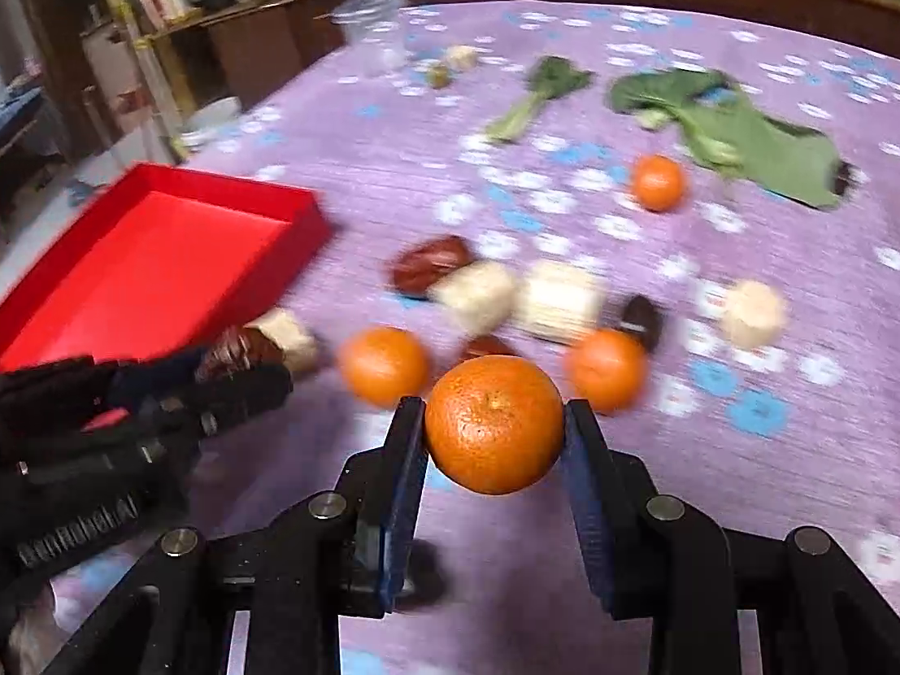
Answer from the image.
> Cutting a taut straight cable from the camera to each object, which object, the greens or the orange near (x=495, y=424), gets the shorter cable?
The orange
> Where, right or left, would the greens be in a left-right mirrored copy of the picture?
Left
> Which way in the image would the greens need to slide to cover the orange near (x=495, y=424), left or right?
Left
> In a depth visualization where nearer surfaces are drawn brighter, which would appear darker, the orange near (x=495, y=424) or the greens?
The greens
